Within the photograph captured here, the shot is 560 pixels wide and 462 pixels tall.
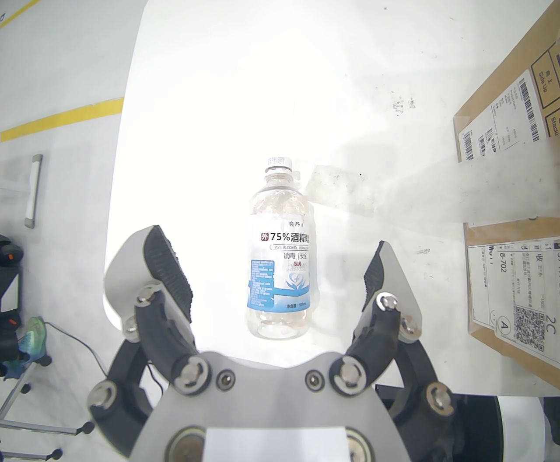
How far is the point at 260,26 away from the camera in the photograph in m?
0.28

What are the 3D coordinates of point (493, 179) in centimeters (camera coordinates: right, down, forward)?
(18.7, -4.5, 16.3)

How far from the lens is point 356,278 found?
0.761 feet

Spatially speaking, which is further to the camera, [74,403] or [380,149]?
[74,403]

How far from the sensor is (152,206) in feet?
0.99

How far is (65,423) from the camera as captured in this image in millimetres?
1092

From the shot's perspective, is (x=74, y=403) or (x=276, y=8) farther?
(x=74, y=403)

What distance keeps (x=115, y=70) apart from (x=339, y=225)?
63.82 inches

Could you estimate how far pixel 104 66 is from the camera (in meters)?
1.14

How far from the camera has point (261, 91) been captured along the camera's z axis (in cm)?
27.0

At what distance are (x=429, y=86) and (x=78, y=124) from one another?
1.70 metres

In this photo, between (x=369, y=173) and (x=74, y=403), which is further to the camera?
(x=74, y=403)

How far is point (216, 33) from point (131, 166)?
238 millimetres

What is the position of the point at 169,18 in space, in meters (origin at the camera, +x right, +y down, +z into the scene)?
(-0.170, -0.356, 0.317)

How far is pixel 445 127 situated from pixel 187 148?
31.9 cm

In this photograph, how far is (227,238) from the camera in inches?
10.66

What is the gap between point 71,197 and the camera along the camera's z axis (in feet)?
3.73
